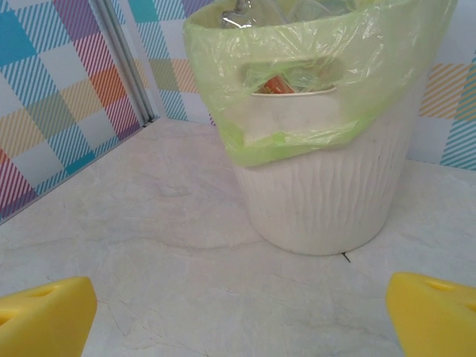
The Euclidean distance from the gripper fingertips to the bin near (x=317, y=155) is 214 mm.
